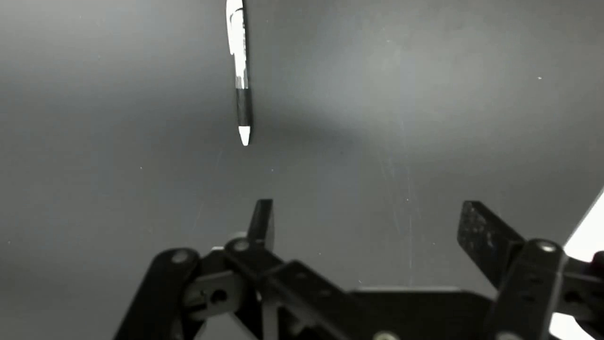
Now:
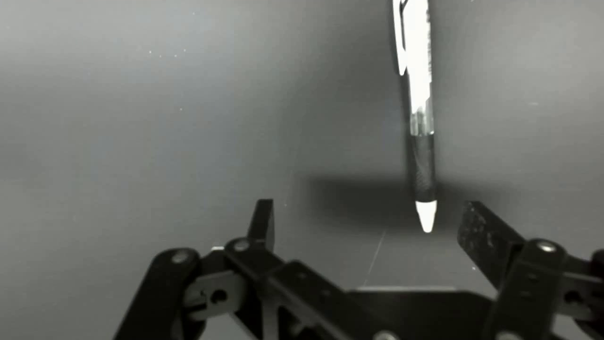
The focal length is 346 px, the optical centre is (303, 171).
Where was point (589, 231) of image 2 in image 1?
[331, 153]
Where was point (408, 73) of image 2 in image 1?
[234, 56]
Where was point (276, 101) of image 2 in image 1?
[161, 60]
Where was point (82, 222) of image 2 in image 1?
[16, 127]
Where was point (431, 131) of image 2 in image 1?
[248, 88]
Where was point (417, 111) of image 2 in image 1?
[241, 76]
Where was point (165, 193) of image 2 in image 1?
[83, 111]
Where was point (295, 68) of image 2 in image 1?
[174, 42]
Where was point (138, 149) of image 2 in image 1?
[66, 79]
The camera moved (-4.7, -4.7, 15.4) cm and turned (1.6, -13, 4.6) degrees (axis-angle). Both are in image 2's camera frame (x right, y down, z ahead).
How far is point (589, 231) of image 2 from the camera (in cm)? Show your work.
Match in image 1: (331, 153)
Lens distortion: small
With the camera's turn undone = (331, 153) rotated by (-1.6, 13, -4.6) degrees = (412, 157)
Shift in x = 412 - 589 = -177 px
Pixels from centre = 412 - 303 = 109 px
Depth = (focal length * move right - pixels from centre * move ahead) / shift = (346 * (-4.7) - 109 * 15.4) / (-177) = (-1626.2 - 1678.6) / (-177) = -3304.8 / (-177) = 18.7 cm
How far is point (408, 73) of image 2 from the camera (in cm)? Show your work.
Match in image 1: (234, 56)
Lens distortion: small
With the camera's turn undone = (234, 56) rotated by (-1.6, 13, -4.6) degrees = (305, 72)
Shift in x = 305 - 408 = -103 px
Pixels from centre = 305 - 303 = 2 px
Depth = (focal length * move right - pixels from centre * move ahead) / shift = (346 * (-4.7) - 2 * 15.4) / (-103) = (-1626.2 - 30.8) / (-103) = -1657 / (-103) = 16.1 cm
